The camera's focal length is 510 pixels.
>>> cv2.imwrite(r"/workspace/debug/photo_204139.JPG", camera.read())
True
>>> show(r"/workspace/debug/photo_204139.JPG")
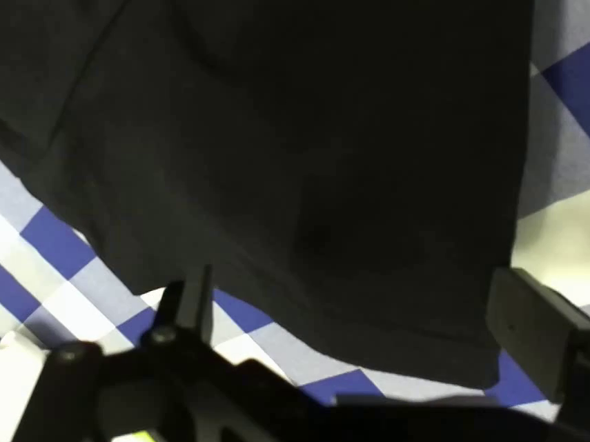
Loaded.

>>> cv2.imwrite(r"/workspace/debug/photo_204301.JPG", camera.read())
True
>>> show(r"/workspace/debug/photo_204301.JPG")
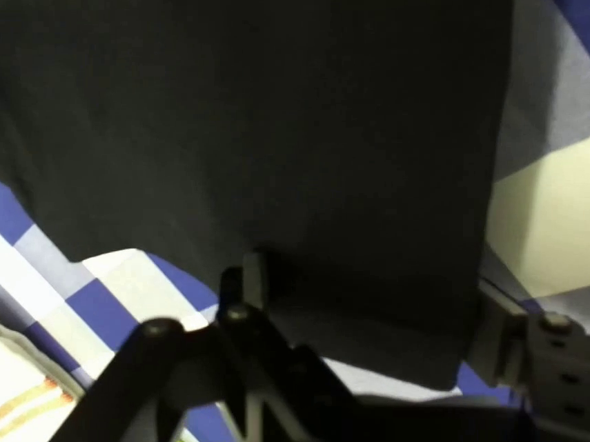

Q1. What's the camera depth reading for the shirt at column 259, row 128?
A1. 5.5 in

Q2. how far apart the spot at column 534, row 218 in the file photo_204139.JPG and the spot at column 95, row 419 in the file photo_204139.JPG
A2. 5.9 in

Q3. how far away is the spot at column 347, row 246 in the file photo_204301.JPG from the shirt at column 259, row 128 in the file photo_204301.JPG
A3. 1.6 in

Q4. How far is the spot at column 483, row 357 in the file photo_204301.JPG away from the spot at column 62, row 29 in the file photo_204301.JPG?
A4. 5.8 in

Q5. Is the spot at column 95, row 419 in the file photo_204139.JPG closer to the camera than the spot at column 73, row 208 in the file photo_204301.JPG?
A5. Yes

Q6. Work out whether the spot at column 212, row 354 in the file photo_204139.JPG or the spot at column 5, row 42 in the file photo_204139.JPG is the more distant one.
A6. The spot at column 5, row 42 in the file photo_204139.JPG

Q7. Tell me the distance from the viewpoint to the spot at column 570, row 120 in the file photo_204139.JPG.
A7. 6.2 in

